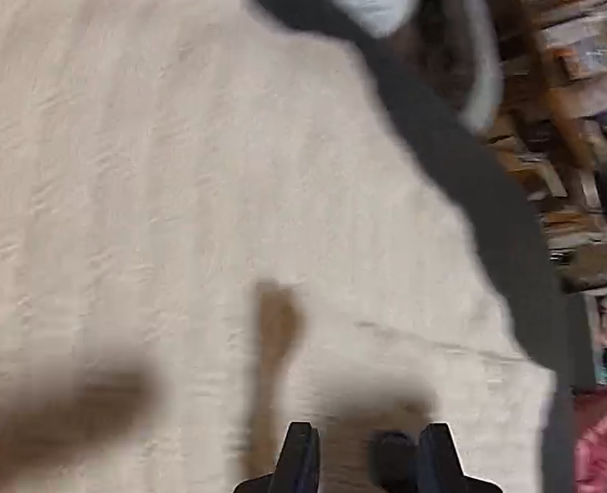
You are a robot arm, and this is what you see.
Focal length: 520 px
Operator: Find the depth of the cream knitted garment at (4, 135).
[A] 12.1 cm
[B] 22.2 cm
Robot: [A]
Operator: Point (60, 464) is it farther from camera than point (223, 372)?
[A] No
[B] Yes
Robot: [A]
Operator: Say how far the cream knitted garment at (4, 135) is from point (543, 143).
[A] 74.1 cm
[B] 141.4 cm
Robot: [B]
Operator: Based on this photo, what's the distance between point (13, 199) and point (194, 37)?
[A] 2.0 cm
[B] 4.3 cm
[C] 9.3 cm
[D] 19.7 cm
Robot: [C]
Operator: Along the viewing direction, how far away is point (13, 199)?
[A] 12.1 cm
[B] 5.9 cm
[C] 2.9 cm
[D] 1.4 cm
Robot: [A]
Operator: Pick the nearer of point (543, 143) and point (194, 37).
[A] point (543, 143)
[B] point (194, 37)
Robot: [B]
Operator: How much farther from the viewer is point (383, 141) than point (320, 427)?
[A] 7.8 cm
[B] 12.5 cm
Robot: [A]
